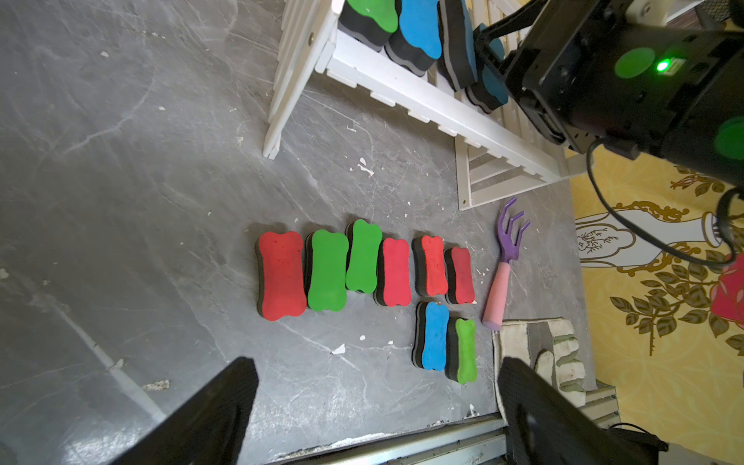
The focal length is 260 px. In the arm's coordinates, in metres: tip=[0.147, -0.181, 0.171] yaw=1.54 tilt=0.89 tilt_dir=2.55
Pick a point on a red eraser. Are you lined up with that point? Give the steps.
Red eraser: at (283, 301)
Going straight down, the gripper lands at: (271, 327)
Gap right in the picture ≈ 0.003 m
Gap up in the picture ≈ 0.021 m
Picture right, in the arm's axes = (cos(yaw), sin(yaw)) = (cos(1.54), sin(1.54)) = (0.031, 1.000)
Picture up, in the arm's axes = (-sin(yaw), cos(yaw)) = (-1.000, 0.031)
Move = gap right * picture right + gap up * picture up = 0.003 * (0.031, 1.000) + 0.021 * (-1.000, 0.031) = (-0.021, 0.004) m
Goal = tip + move = (0.147, -0.181) + (-0.021, 0.004) = (0.126, -0.177) m
Distance to move = sqrt((-0.021)^2 + 0.004^2) = 0.021 m
Lined up (within 0.02 m)? 0.021 >= 0.02, so no
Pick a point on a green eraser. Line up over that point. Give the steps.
Green eraser: at (365, 235)
Going straight down, the gripper lands at: (271, 327)
Gap right in the picture ≈ 0.086 m
Gap up in the picture ≈ 0.087 m
Picture right, in the arm's axes = (cos(yaw), sin(yaw)) = (cos(1.54), sin(1.54)) = (0.031, 1.000)
Picture up, in the arm's axes = (-sin(yaw), cos(yaw)) = (-1.000, 0.031)
Move = gap right * picture right + gap up * picture up = 0.086 * (0.031, 1.000) + 0.087 * (-1.000, 0.031) = (-0.084, 0.089) m
Goal = tip + move = (0.147, -0.181) + (-0.084, 0.089) = (0.063, -0.092) m
Distance to move = sqrt((-0.084)^2 + 0.089^2) = 0.122 m
Lined up already (within 0.02 m)? 0.122 >= 0.02, so no
